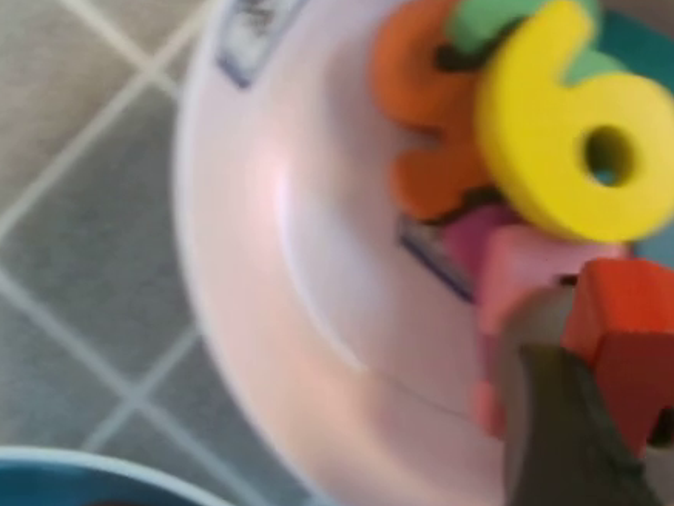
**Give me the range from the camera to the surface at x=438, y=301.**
169 mm

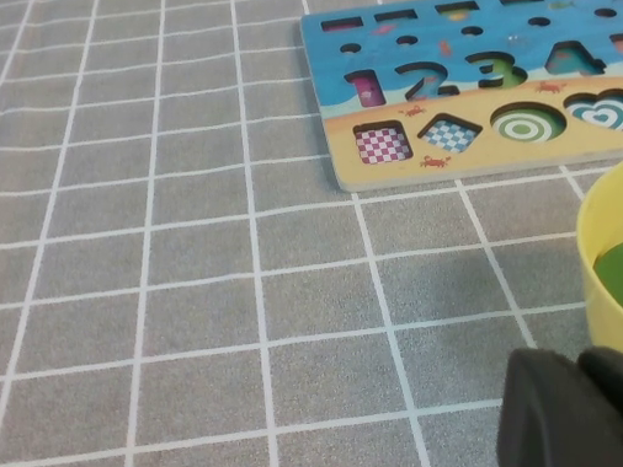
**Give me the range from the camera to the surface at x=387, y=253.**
293 mm

